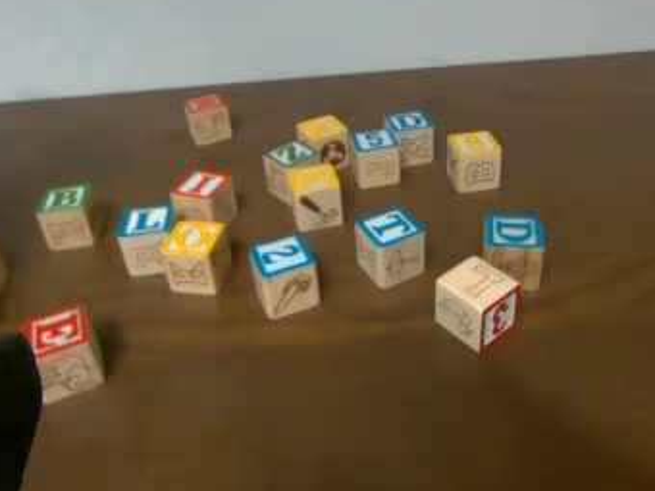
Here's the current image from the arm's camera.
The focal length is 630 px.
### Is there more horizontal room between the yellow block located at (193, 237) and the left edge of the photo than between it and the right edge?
no

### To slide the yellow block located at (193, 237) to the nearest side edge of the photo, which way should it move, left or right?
left

